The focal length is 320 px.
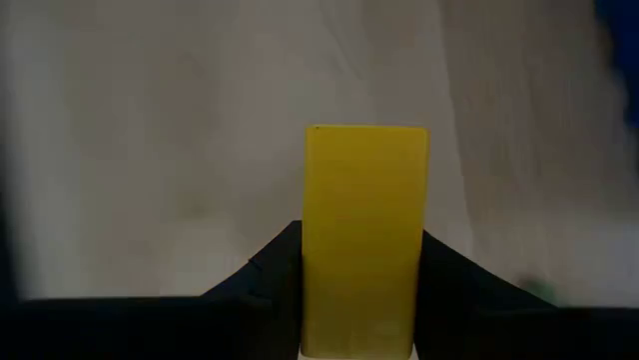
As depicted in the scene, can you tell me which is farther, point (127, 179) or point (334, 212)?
point (127, 179)

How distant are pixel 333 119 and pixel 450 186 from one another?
2.96 inches

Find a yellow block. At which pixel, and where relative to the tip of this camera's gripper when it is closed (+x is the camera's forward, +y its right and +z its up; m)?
(364, 201), offset (-0.029, 0.000, 0.013)

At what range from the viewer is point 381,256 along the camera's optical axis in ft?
0.267

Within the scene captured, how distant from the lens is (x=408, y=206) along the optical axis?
0.263ft

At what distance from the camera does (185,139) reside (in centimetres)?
18.1

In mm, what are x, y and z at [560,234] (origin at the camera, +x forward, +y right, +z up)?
(181, 135, -30)

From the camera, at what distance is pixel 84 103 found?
180 millimetres

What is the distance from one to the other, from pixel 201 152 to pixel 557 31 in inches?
8.35

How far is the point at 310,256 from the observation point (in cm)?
8.2

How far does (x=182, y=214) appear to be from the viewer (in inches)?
7.10

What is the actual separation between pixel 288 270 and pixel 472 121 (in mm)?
152

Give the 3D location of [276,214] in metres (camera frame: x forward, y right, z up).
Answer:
(0.180, -0.026, -0.019)

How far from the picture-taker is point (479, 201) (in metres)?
0.181

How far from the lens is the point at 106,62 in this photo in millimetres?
180

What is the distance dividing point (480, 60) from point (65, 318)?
20.5cm

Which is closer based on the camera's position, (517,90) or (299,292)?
(299,292)
